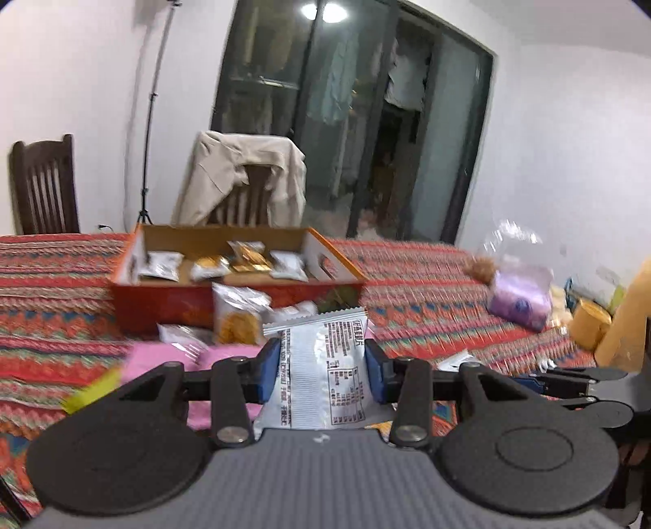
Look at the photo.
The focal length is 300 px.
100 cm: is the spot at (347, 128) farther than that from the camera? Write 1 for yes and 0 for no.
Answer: 1
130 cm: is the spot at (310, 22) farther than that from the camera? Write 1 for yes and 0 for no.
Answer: 1
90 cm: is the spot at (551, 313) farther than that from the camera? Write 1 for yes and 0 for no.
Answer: 0
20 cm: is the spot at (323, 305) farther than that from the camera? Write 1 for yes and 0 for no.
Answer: 1
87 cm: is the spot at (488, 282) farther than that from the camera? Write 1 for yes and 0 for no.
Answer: 0
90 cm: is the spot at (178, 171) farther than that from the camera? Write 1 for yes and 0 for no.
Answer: 1
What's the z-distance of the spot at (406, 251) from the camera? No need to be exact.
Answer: It's about 78 cm away.
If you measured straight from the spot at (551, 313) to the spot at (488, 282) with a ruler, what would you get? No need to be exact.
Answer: Close to 18 cm.
